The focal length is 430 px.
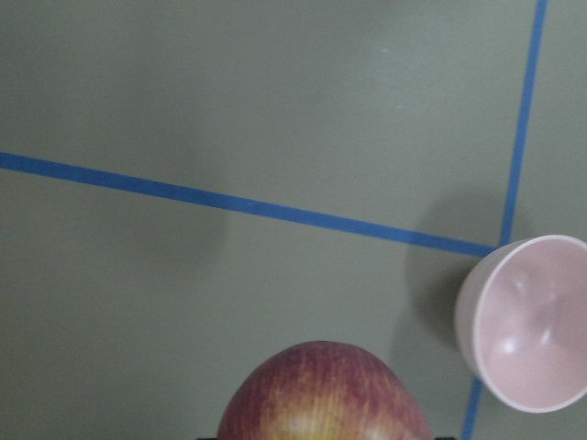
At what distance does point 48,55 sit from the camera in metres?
0.275

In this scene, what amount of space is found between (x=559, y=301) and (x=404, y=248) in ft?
0.437

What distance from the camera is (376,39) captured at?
322 mm

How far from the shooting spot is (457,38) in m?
0.336

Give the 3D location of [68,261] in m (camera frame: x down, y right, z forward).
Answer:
(0.026, -0.148, 0.279)

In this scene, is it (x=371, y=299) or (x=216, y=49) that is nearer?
(x=216, y=49)

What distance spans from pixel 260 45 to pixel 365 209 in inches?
5.56

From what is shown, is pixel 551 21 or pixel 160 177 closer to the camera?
pixel 160 177

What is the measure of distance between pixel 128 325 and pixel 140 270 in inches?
1.49

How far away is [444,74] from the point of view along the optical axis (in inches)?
13.15

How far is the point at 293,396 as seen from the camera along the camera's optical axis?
0.123 m

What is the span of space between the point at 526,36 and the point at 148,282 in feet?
1.167

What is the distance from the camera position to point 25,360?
274 mm

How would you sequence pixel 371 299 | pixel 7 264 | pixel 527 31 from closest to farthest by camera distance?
pixel 7 264, pixel 371 299, pixel 527 31

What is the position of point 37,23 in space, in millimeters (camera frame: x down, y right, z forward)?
(-129, -166, 274)

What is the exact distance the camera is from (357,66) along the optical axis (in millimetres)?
319

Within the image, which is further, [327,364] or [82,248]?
[82,248]

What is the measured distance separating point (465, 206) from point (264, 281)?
0.170 meters

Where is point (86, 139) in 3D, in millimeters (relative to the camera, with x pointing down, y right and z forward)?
(-54, -136, 280)

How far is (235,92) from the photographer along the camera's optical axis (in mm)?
300

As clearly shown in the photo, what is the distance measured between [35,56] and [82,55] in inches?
1.12

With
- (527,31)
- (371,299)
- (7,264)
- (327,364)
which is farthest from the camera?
(527,31)

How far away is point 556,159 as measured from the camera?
356mm
